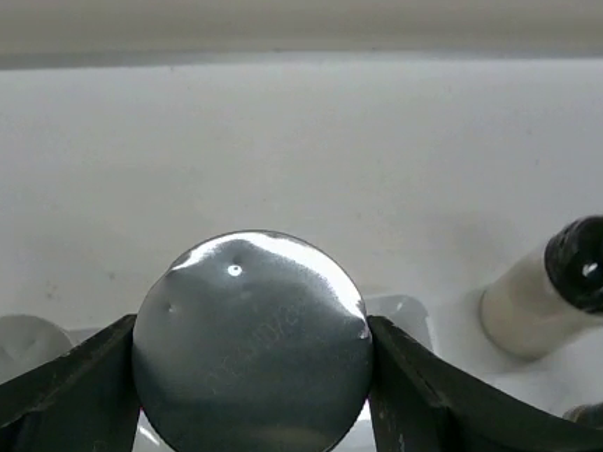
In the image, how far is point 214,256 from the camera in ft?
0.442

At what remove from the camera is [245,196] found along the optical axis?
43.3cm

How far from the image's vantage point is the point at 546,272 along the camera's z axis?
332mm

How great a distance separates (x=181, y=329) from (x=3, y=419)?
0.180ft

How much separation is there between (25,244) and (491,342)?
1.147 feet

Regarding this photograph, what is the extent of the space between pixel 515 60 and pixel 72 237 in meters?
0.438

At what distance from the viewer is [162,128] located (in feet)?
1.489

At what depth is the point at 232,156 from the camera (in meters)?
0.450

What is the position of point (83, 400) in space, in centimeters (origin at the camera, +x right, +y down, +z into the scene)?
(-4.1, 3.2, 9.7)

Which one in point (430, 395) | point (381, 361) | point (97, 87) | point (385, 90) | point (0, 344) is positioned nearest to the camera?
point (430, 395)

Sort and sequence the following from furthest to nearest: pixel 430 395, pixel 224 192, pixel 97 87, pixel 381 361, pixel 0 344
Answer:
pixel 97 87 → pixel 224 192 → pixel 0 344 → pixel 381 361 → pixel 430 395

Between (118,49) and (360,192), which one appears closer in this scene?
(360,192)

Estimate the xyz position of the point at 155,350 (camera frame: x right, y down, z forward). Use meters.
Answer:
(-0.034, 0.029, 0.125)

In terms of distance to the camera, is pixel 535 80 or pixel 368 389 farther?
pixel 535 80

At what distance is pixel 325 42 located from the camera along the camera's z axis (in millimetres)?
531

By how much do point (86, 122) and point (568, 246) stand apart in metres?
0.368

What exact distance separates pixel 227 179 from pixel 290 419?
0.333 meters

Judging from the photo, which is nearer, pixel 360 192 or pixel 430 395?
pixel 430 395

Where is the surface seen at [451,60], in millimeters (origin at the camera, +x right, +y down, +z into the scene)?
(141, -156, 537)

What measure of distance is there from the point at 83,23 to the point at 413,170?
0.312 m

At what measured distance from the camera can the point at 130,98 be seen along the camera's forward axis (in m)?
0.464

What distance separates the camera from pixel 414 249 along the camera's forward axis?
1.414ft

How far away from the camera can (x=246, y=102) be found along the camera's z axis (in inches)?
18.86
